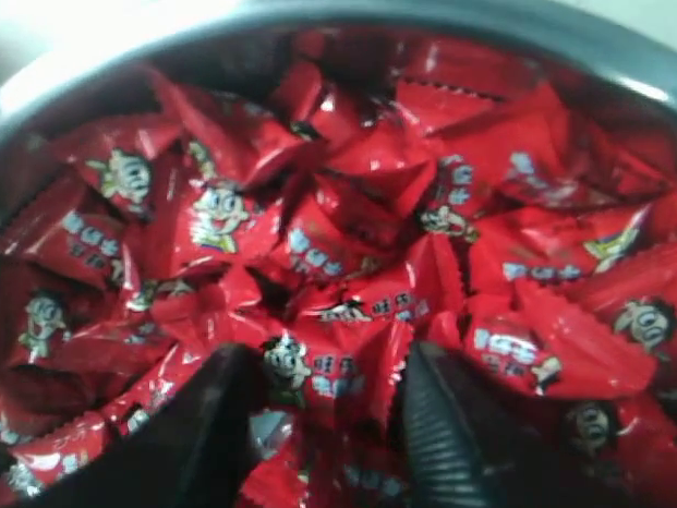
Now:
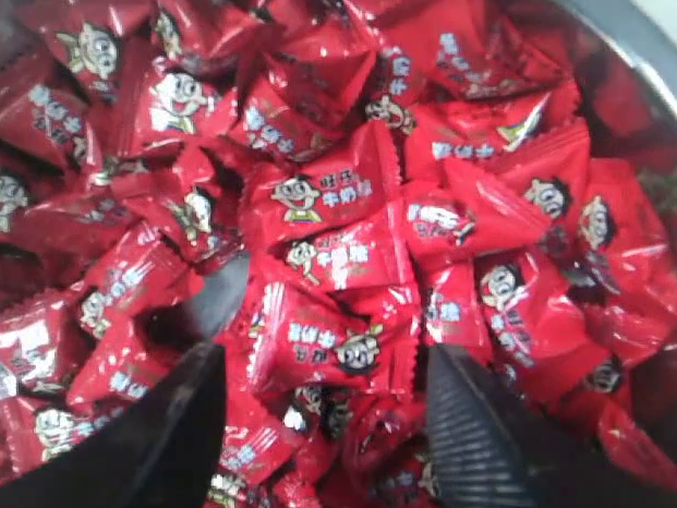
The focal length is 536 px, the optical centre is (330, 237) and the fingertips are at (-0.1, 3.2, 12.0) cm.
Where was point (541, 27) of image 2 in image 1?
[640, 130]
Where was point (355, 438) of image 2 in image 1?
out of view
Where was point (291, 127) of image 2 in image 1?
[340, 250]
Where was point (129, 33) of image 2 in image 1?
[161, 155]
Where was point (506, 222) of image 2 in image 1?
[599, 369]
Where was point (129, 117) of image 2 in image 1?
[166, 238]
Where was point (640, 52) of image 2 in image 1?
out of view
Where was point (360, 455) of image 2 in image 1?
out of view
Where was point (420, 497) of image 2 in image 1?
out of view
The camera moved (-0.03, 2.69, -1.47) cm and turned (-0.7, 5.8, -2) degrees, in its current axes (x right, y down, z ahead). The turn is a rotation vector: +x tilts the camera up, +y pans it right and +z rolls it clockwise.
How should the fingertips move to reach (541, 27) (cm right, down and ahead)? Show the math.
Same point in image 1: (640, 130)
Lens distortion: small
Corrected for the turn = (640, 130) rotated by (0.7, -5.8, 2) degrees = (575, 138)
Shift in y = 138 - 27 = 111 px
Pixels from centre = 138 - 237 = -99 px
Depth = (focal length * move down - pixels from centre * move ahead) / shift = (536 * 2.69 - (-99) * (-1.47)) / 111 = (1441.84 - 145.53) / 111 = 1296.31 / 111 = 11.7 cm
Right of the camera = (x - centre x) * depth / focal length = (541 - 330) * 11.7 / 536 = 4.6 cm
Down from the camera = (y - centre y) * depth / focal length = (27 - 237) * 11.7 / 536 = -4.6 cm
From the fingertips = (right, down, depth) - fingertips = (4.6, -4.6, 11.7) - (-0.1, 3.2, 12.0) = (4.7, -7.8, -0.3) cm
Is that point where the fingertips would close? no
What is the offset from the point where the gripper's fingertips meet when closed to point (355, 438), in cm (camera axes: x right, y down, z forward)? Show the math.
Same point in image 1: out of view, so can't triangulate
Depth ~ 13.2 cm
Right of the camera = (x - centre x) * depth / focal length = (355 - 330) * 13.2 / 536 = 0.6 cm
Down from the camera = (y - centre y) * depth / focal length = (438 - 237) * 13.2 / 536 = 4.9 cm
From the fingertips = (right, down, depth) - fingertips = (0.6, 4.9, 13.2) - (-0.1, 3.2, 12.0) = (0.7, 1.7, 1.2) cm
Is that point where the fingertips would close? no
